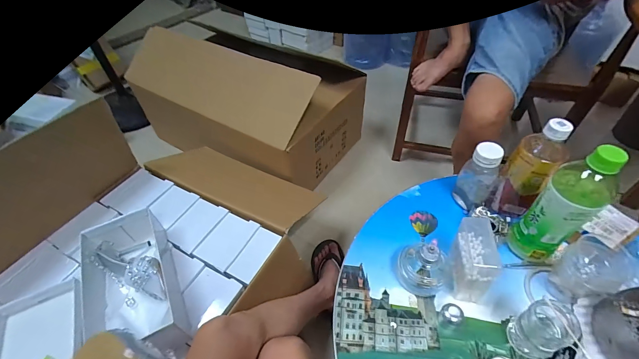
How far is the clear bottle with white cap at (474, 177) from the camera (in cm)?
52.0
